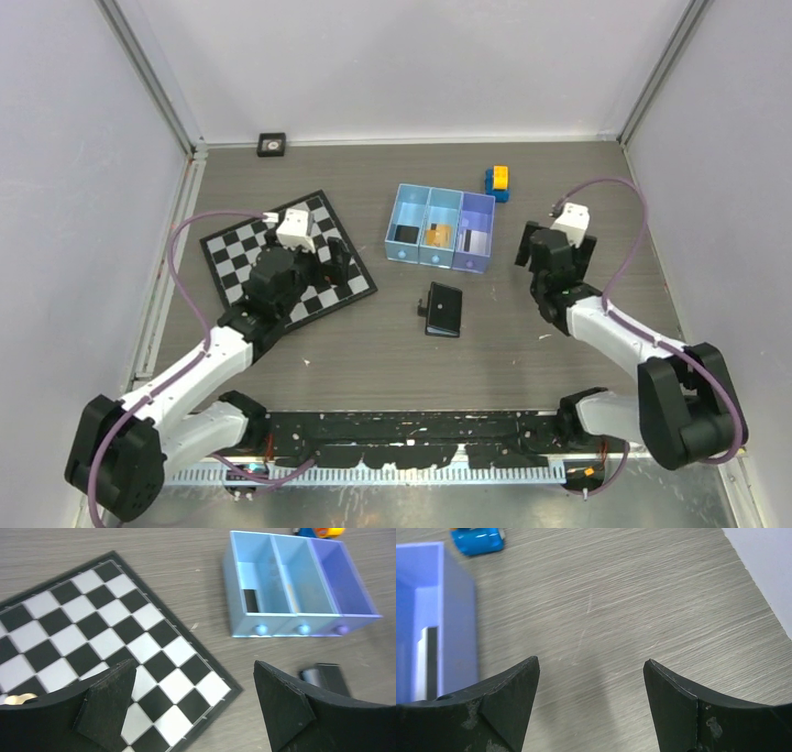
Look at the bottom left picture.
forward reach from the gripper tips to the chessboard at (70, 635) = 10.2cm
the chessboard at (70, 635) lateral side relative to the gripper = left
